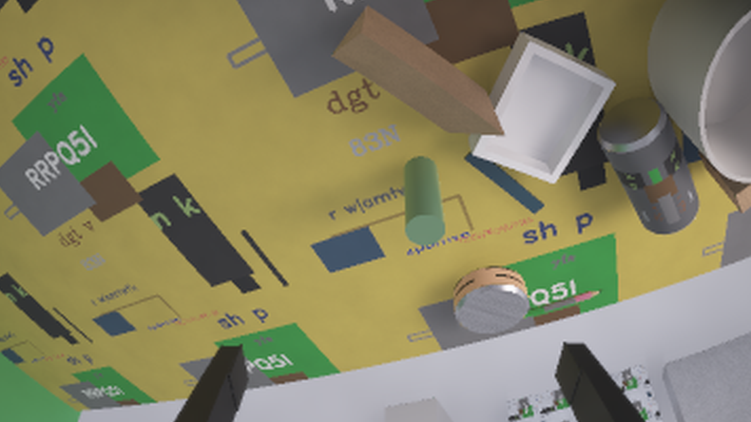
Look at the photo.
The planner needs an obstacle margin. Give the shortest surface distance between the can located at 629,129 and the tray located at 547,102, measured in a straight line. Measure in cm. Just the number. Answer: 1.2
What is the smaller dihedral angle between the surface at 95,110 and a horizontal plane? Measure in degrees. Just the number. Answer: 0
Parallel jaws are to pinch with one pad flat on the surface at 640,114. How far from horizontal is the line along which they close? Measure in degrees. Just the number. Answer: 0
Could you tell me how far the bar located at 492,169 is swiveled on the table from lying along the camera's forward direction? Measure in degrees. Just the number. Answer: 55
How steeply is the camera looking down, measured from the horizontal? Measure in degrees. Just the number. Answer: 52
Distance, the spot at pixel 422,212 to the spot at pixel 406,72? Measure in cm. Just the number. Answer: 10.7
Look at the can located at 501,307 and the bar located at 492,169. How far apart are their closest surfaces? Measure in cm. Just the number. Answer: 7.6
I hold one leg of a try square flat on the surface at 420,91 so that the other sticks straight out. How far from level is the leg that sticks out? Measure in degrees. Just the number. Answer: 33
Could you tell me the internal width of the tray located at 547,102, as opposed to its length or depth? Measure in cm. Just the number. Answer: 6.9
